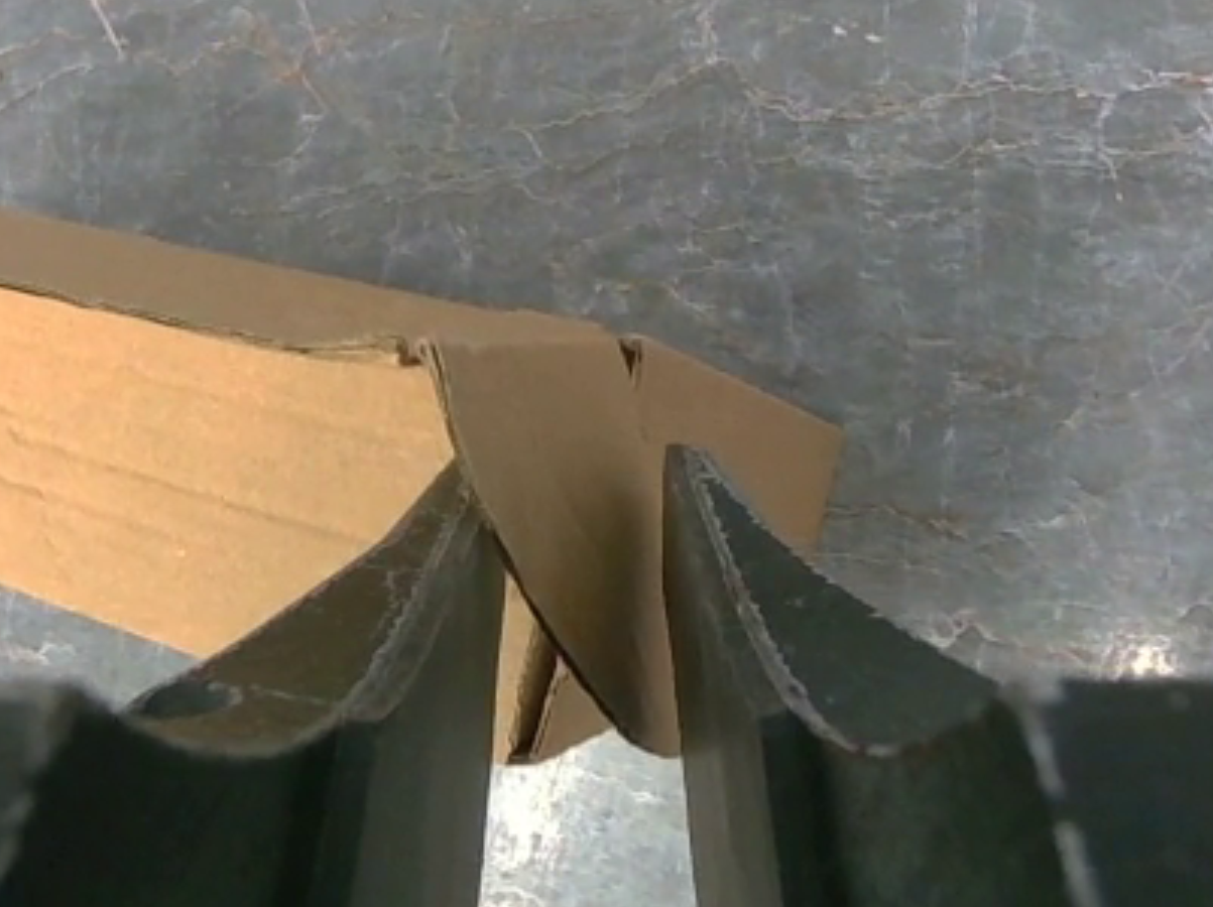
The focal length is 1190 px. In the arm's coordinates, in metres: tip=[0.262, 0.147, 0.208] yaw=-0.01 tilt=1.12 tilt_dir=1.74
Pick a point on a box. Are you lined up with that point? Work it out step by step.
Box: pixel (137, 430)
Spot straight below the gripper: (584, 471)
Error right in the image ≈ -0.077 m
Error up in the image ≈ 0.009 m
Image right, in the arm's axes = (cos(yaw), sin(yaw)) = (cos(-0.01), sin(-0.01)) = (1.000, -0.010)
Image up, in the arm's axes = (-sin(yaw), cos(yaw)) = (0.010, 1.000)
Move = error right × image right + error up × image up = -0.077 × (1.000, -0.010) + 0.009 × (0.010, 1.000) = (-0.077, 0.010) m
New position = tip + move = (0.262, 0.147) + (-0.077, 0.010) = (0.185, 0.157) m
Length of the move = √((-0.077)² + 0.010²) = 0.078 m
Lined up (within 0.02 m)? 0.078 ≥ 0.02, so no
